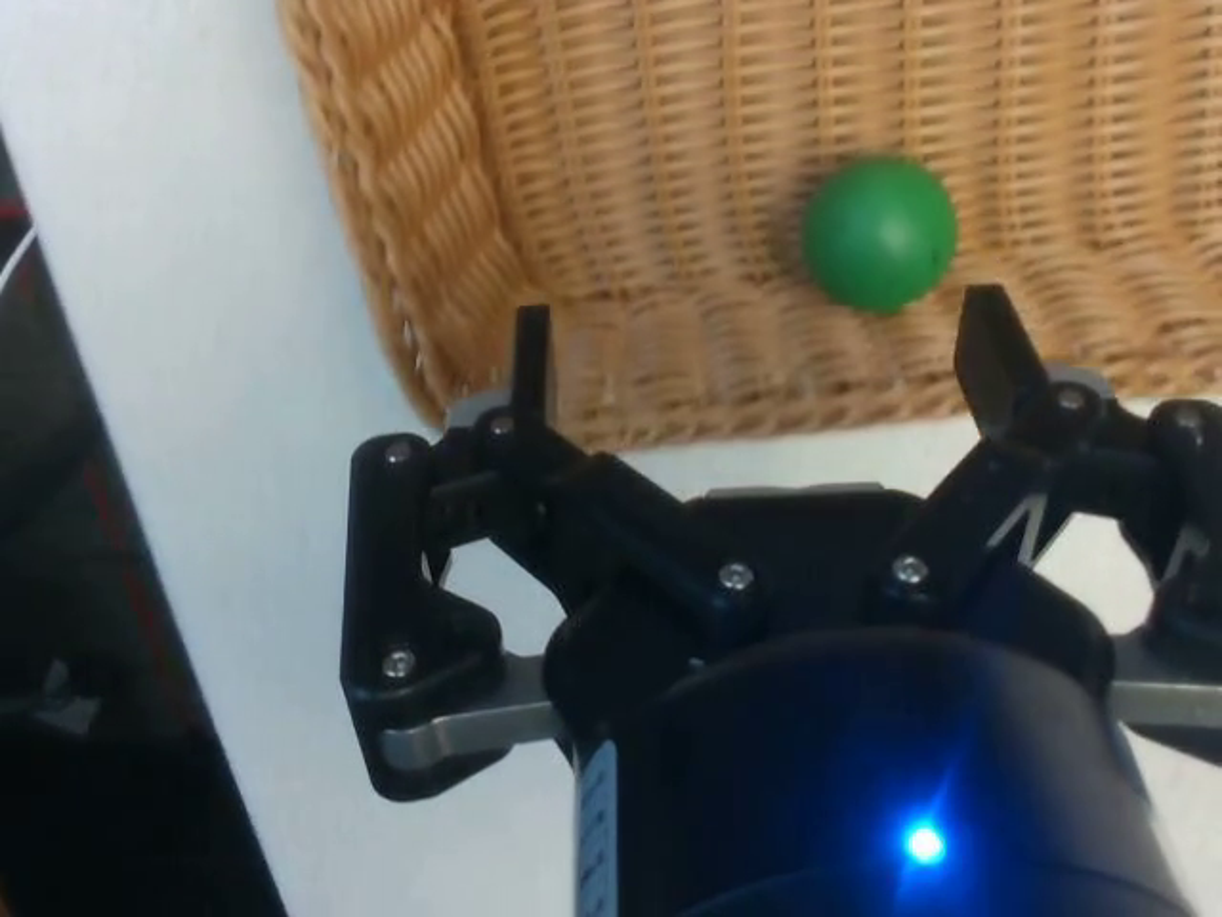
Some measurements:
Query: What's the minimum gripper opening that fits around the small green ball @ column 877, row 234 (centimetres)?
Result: 4.6cm
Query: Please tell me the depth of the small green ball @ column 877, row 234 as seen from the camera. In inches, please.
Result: 13.1in
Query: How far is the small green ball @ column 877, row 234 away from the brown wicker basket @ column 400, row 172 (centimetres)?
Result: 13.6cm
